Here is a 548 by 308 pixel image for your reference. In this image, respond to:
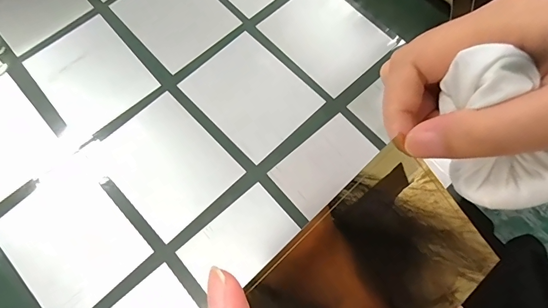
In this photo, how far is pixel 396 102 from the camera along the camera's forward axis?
157 mm

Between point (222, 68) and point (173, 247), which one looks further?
point (222, 68)

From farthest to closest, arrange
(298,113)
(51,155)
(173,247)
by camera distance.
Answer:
(51,155)
(298,113)
(173,247)

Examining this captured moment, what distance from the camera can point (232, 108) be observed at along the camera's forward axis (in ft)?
1.00

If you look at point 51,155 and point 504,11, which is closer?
point 504,11

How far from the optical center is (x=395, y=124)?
15.9 centimetres

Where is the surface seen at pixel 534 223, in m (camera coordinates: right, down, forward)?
(0.706, 0.188, 0.989)

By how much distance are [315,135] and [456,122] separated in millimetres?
161

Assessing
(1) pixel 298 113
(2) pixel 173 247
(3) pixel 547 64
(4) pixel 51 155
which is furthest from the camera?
(4) pixel 51 155

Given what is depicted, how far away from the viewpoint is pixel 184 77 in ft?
1.04

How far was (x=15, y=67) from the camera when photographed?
0.32 meters

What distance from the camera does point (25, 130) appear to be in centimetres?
34.0

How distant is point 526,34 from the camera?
0.440 ft

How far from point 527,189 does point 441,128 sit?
4.4cm

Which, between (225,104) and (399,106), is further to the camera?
(225,104)

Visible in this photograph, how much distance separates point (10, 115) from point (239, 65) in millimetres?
222

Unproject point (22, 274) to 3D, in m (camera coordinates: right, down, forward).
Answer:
(-0.181, 0.086, 0.262)

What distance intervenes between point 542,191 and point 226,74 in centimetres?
24.3

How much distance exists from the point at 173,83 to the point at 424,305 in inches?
10.90

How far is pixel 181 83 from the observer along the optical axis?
31.2 cm

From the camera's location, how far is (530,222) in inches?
38.91

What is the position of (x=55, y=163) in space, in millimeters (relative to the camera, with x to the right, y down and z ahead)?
(-197, 8, 329)

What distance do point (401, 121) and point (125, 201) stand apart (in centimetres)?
21.4
